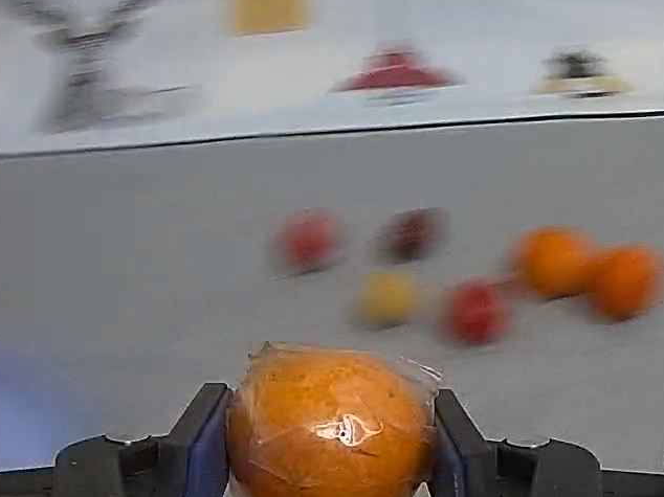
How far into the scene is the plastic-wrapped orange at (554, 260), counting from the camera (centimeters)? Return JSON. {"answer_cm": 39.1}
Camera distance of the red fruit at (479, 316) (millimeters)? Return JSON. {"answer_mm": 369}
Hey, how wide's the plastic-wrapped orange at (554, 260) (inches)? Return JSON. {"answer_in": 1.6}
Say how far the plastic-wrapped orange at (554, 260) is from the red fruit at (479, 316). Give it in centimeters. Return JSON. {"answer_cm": 5.5}
